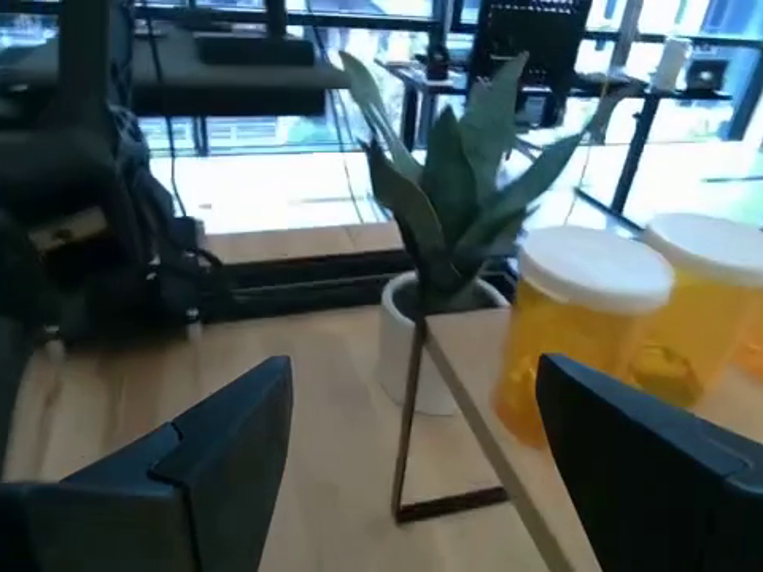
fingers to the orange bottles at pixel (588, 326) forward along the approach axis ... 44 mm
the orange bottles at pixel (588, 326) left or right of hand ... right
